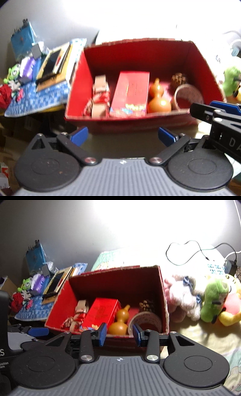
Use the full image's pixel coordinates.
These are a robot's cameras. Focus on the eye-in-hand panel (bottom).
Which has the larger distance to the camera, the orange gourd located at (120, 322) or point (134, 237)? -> Point (134, 237)
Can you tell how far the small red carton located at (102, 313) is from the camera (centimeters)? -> Approximately 34.6 cm
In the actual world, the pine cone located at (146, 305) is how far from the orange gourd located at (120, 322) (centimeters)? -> Approximately 9.2 cm
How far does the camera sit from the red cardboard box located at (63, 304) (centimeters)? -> Approximately 33.7 cm
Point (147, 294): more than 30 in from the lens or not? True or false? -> False
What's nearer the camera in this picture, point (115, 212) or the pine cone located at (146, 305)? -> The pine cone located at (146, 305)
